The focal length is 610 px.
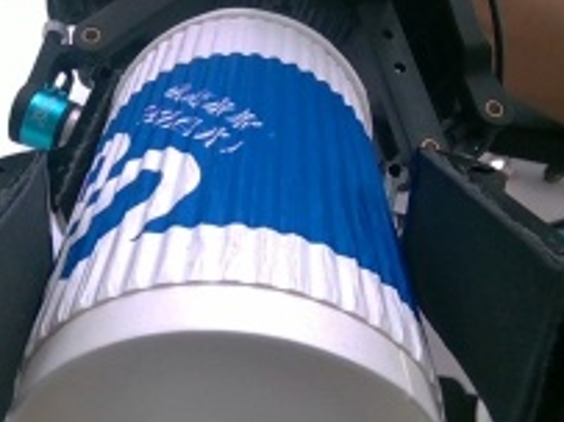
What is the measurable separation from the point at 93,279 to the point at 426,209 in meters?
0.056

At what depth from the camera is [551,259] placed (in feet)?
0.255

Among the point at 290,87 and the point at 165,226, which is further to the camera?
the point at 290,87

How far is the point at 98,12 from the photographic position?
149 mm

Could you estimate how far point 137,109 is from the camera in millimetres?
105

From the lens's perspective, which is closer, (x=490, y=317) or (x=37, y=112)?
(x=490, y=317)

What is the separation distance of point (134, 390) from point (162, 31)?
4.32 inches

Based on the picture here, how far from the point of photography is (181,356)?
0.067m

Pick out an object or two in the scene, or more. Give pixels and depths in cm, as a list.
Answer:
- cup (240, 215): 7.9 cm

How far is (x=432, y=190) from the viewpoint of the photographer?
0.333ft

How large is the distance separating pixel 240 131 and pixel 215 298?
0.109ft

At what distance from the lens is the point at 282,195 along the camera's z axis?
0.083 metres

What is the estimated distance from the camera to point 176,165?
0.087m

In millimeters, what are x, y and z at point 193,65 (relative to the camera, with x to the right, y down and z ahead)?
(-17, -28, 115)

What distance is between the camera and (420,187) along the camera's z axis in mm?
104

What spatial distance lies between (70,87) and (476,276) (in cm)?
11.1

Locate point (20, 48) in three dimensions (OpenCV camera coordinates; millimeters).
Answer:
(-170, -106, 369)

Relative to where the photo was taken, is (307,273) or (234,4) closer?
(307,273)
